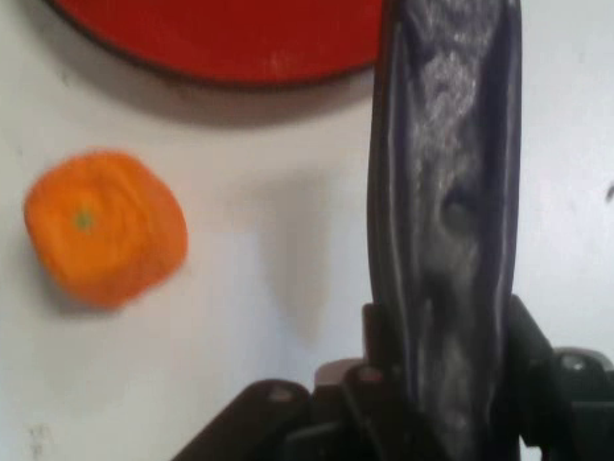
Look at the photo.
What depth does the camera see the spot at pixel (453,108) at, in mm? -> 175
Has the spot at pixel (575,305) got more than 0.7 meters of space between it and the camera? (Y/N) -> N
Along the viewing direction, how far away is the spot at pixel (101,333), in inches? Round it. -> 13
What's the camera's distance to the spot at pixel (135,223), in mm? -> 298
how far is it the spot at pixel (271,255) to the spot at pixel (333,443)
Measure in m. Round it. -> 0.22
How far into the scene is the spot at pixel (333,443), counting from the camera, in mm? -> 129
